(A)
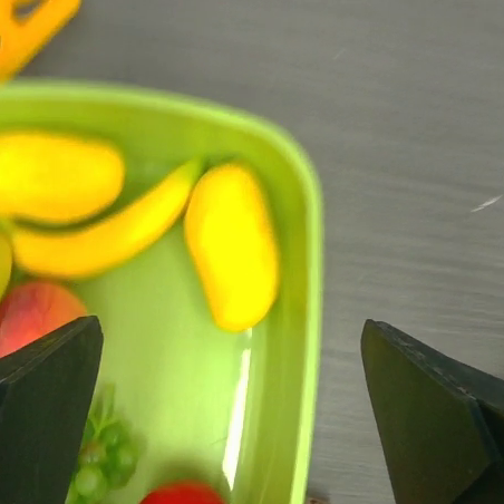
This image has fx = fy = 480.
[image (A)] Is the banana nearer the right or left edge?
left
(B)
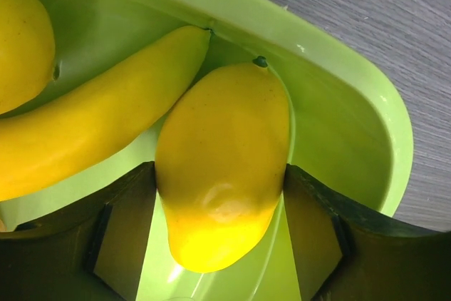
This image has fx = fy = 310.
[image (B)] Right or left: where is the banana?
left
